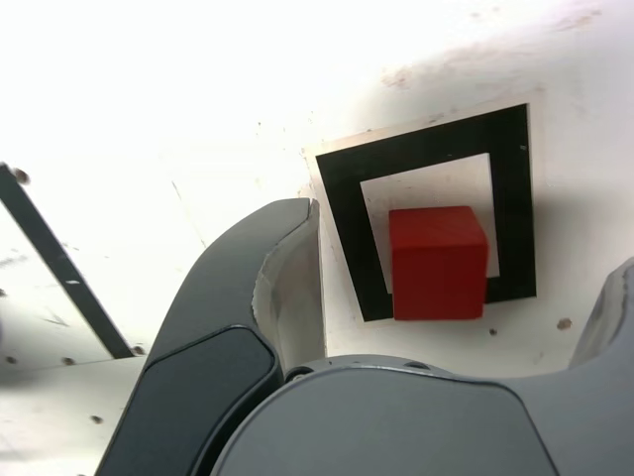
I'm wondering whether the block seen at <439, 247> is less wide than 8 centimeters. True or false?

True

Looking at this photo, what's the depth of the block seen at <439, 247>, in centimeters?

16.3 centimeters

